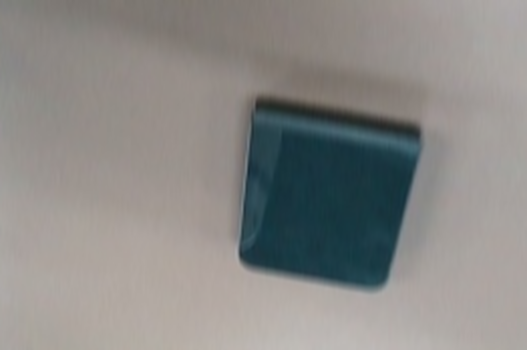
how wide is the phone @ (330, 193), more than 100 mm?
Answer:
no
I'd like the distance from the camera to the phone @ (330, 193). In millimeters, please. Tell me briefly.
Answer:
Approximately 333 mm.
